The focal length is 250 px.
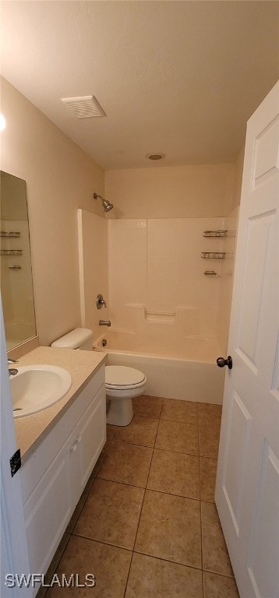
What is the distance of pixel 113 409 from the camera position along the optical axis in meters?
2.03

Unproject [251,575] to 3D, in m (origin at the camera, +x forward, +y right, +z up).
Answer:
(0.90, 0.41, -1.00)

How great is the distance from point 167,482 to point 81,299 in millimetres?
1570

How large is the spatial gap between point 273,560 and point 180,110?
218 cm

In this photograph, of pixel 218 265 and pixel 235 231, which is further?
pixel 218 265

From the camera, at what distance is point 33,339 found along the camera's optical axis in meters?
1.64

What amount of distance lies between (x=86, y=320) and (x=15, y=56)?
1.86 m

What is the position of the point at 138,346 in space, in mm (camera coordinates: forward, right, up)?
(3109, -15, -592)

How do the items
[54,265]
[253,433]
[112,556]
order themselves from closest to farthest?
[253,433] → [112,556] → [54,265]

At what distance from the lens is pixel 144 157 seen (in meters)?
2.44

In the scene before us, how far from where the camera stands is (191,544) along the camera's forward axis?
1.21 meters

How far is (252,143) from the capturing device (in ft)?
3.18

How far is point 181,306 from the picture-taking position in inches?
118

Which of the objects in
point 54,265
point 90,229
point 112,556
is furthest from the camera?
point 90,229

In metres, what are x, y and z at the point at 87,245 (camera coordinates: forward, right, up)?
(2.37, -0.50, 0.51)

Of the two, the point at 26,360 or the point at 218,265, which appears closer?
the point at 26,360

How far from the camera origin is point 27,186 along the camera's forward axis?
1509mm

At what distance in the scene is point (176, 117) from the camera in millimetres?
1676

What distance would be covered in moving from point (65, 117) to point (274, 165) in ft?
4.92

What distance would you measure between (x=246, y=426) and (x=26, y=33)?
6.00ft

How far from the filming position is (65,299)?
2041mm

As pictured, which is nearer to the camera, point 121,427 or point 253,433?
point 253,433

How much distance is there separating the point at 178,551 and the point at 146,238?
2.61 meters
